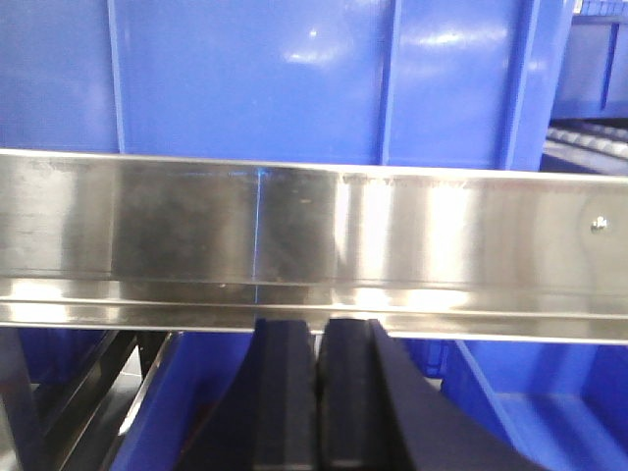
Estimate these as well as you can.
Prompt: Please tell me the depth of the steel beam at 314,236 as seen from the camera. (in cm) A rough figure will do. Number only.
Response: 25

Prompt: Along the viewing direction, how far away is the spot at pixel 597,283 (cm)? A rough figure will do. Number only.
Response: 27

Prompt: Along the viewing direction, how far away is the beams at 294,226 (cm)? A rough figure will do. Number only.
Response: 25

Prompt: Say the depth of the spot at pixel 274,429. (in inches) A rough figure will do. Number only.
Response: 3

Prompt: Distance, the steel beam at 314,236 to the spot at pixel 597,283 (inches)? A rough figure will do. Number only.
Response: 6

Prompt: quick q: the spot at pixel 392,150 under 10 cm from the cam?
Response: No

